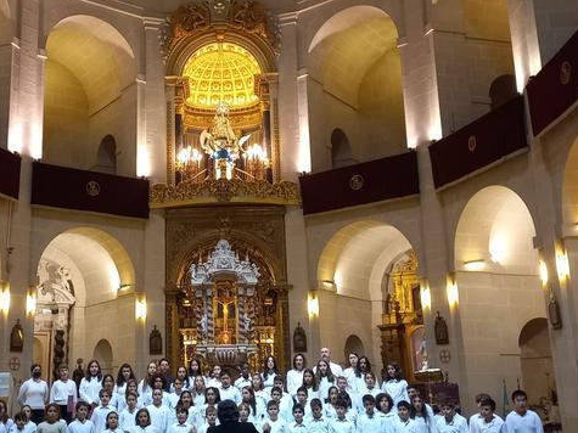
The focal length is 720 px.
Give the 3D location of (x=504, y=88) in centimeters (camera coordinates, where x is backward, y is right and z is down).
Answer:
(-2117, 608, -364)

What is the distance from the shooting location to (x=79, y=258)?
21648 millimetres

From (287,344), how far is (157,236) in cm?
478

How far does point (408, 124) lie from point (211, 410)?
11.4 m

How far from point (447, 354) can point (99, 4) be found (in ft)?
45.8

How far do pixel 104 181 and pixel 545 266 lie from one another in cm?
1143

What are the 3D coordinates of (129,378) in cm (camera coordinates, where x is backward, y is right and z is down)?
(-1236, -279, 284)

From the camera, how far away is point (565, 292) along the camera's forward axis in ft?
46.6

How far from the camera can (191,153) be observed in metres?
21.7

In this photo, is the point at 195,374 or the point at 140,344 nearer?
the point at 195,374

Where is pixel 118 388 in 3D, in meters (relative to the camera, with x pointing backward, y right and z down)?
(-12.70, -3.07, 3.10)

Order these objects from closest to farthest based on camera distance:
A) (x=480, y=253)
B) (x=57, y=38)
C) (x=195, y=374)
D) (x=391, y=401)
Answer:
(x=391, y=401) → (x=195, y=374) → (x=480, y=253) → (x=57, y=38)

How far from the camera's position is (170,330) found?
64.3ft

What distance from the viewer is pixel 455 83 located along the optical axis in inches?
771

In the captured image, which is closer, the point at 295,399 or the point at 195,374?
the point at 295,399

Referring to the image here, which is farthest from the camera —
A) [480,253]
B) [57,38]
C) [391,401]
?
[57,38]

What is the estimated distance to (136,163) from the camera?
2089 cm

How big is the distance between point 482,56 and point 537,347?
26.0 ft

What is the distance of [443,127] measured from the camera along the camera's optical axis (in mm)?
19119

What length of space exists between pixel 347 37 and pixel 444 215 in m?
7.39

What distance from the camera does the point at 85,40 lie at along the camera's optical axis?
22.1 metres

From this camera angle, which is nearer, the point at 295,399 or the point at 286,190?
the point at 295,399

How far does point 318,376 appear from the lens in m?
13.2
